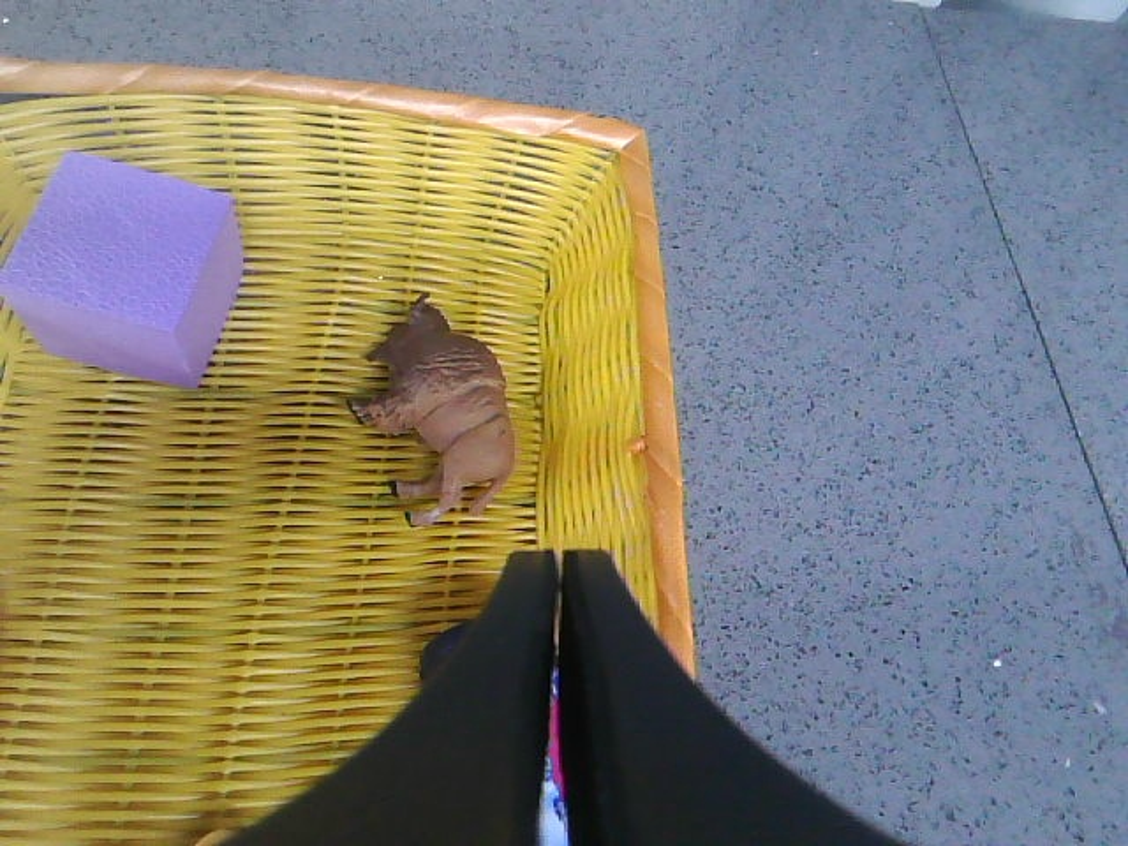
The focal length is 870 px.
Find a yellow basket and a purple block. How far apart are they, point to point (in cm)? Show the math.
Yellow basket: pixel (224, 600), depth: about 32.6 cm
Purple block: pixel (124, 268), depth: about 30.9 cm
Offset in the image plane: about 12.4 cm
Depth offset = 32.6 - 30.9 = 1.7 cm
Distance = sqrt(offset in the image plane^2 + depth offset^2) = sqrt(12.4^2 + 1.7^2) = 12.5 cm
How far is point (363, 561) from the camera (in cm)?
34.0
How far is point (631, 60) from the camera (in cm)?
48.6
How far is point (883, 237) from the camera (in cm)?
46.2
